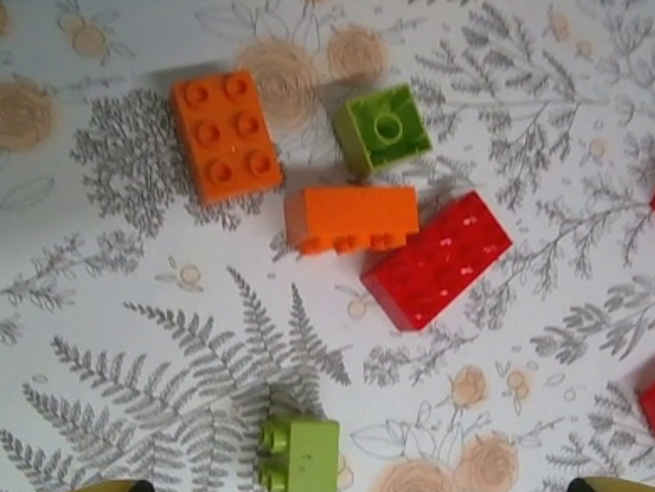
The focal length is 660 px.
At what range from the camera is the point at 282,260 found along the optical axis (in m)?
0.28

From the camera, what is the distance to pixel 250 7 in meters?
0.29

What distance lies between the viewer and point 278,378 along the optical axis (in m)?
0.27

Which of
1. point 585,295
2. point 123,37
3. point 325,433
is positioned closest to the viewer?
point 325,433

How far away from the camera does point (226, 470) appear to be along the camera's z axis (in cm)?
26.2

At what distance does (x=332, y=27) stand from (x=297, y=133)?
5.4 cm

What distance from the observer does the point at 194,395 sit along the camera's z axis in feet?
0.86

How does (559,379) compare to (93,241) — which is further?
(559,379)

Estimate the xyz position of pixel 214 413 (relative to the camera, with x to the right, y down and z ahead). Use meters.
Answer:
(-0.045, 0.068, 0.264)

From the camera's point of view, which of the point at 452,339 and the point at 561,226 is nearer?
the point at 452,339

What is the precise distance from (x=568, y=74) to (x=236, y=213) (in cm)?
19.3

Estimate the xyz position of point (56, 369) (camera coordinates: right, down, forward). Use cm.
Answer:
(-10.2, 4.7, 24.8)

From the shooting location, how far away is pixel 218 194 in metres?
0.26

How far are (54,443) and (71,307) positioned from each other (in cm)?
5.1

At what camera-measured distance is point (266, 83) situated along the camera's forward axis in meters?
0.29

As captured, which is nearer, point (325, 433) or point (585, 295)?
point (325, 433)

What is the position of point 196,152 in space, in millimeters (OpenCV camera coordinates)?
(-51, -36, 257)

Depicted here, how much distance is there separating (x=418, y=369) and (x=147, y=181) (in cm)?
14.3

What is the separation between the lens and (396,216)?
26.6 cm

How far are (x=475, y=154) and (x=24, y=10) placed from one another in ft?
0.67

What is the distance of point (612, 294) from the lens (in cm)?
33.3

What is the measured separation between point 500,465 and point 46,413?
0.20 m

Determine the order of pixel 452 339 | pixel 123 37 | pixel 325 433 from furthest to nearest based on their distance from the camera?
pixel 452 339, pixel 123 37, pixel 325 433
